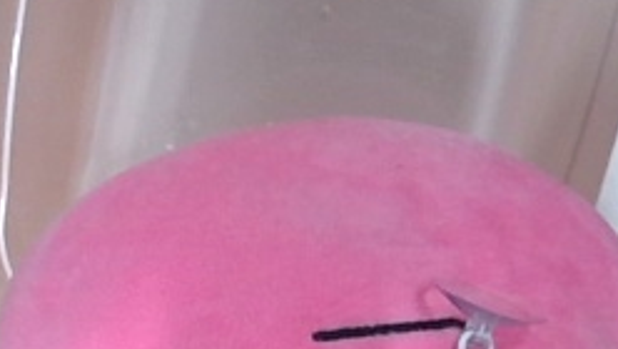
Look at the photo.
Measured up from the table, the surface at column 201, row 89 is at 0.0 centimetres.
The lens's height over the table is 45.8 centimetres.
